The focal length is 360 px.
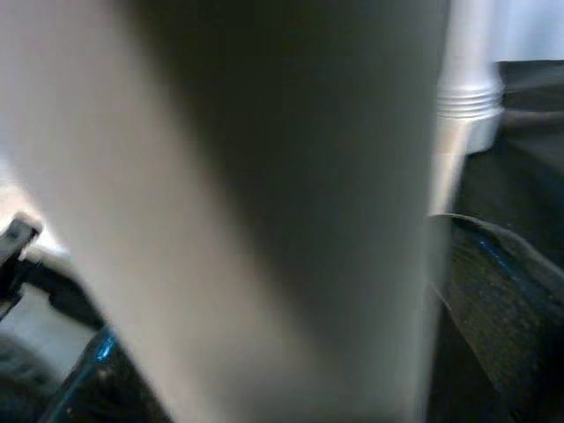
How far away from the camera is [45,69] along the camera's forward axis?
0.086 m

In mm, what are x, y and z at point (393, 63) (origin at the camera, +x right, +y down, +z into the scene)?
(25, -32, 80)

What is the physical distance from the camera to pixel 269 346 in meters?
0.051

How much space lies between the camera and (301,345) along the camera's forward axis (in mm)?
50

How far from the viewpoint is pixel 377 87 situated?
6.0 cm

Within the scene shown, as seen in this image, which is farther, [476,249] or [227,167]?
[476,249]

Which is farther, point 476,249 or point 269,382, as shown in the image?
point 476,249

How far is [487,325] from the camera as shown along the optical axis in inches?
2.97

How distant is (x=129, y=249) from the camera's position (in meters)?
0.069

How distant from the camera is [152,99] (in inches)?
1.72

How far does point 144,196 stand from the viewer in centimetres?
5.6

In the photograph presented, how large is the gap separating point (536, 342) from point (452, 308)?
0.052ft

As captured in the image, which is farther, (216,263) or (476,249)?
(476,249)

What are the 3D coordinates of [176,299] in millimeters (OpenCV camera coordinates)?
(-15, 13, 52)

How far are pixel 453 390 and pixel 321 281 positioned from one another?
4.0 centimetres

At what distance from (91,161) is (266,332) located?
4.1cm

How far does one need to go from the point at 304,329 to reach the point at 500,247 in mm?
50

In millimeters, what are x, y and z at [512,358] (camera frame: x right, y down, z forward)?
(43, 28, 67)

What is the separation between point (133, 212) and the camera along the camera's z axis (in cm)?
6.3
